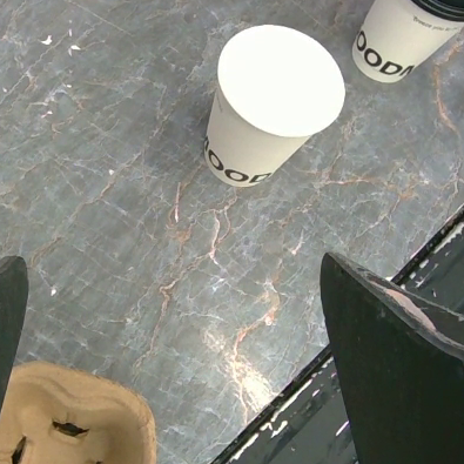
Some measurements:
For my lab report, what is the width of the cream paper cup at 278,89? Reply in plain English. Probably around 3.2 inches.
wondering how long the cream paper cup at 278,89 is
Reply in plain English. Best guess, 4.4 inches.
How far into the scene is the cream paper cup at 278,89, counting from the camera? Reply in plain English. Maybe 13.2 inches.
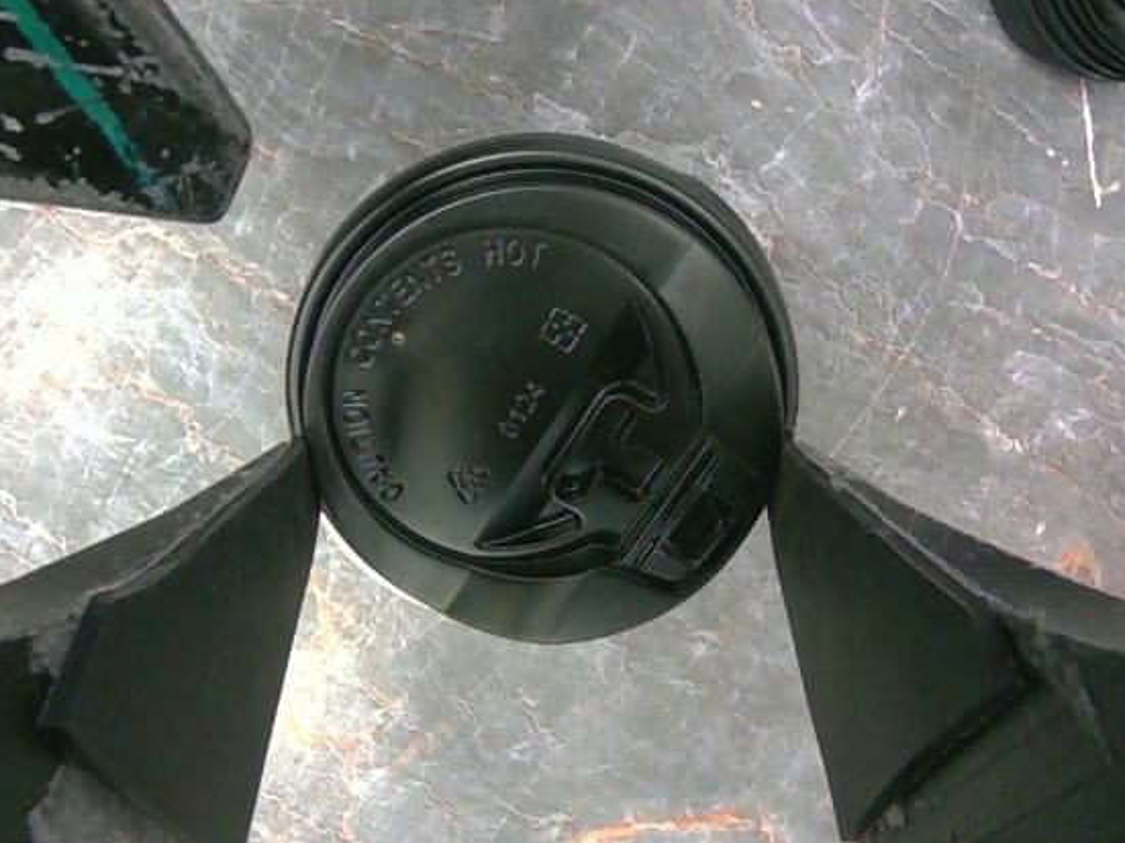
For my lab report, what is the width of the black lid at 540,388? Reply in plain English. Probably around 3.2 inches.
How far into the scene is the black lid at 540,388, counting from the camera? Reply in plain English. Maybe 5.6 inches.
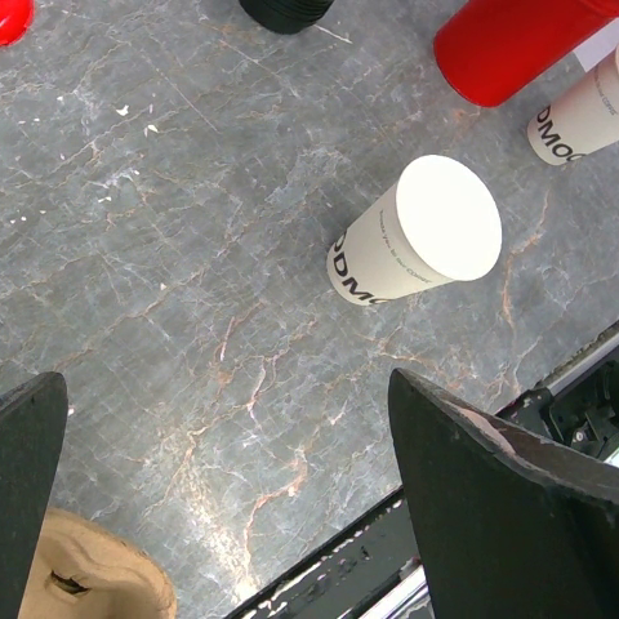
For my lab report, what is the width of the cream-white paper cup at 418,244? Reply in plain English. Probably around 2.9 inches.
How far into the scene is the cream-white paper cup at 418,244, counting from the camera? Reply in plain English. Maybe 13.8 inches.
